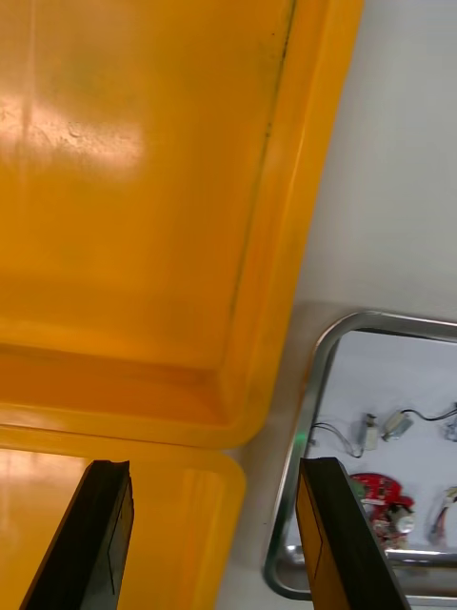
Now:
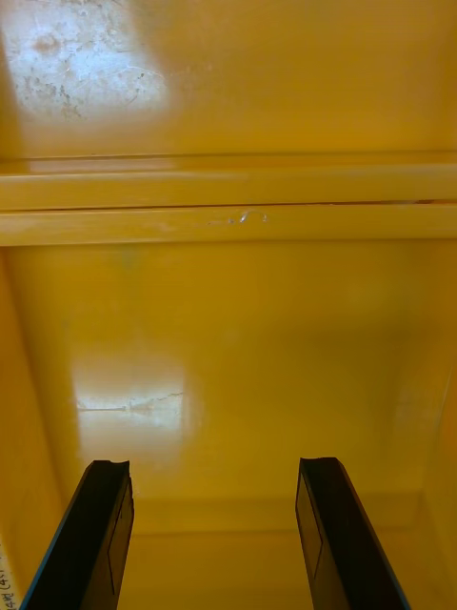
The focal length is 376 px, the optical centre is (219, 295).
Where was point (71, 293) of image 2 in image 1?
out of view
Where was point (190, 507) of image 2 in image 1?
out of view
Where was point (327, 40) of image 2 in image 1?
[82, 281]
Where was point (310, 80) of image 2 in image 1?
[69, 304]
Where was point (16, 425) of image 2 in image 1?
out of view
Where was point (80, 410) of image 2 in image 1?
out of view
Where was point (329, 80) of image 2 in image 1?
[84, 307]
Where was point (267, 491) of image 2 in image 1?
out of view
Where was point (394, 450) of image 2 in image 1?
[139, 590]
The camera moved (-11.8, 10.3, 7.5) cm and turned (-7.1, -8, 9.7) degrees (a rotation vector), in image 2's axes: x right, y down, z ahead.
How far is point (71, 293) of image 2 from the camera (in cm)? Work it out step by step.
Same point in image 1: out of view, so can't triangulate
Depth by eye ≈ 24.3 cm
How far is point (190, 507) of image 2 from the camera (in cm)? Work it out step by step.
Same point in image 1: out of view, so can't triangulate
Depth by eye ≈ 31.0 cm
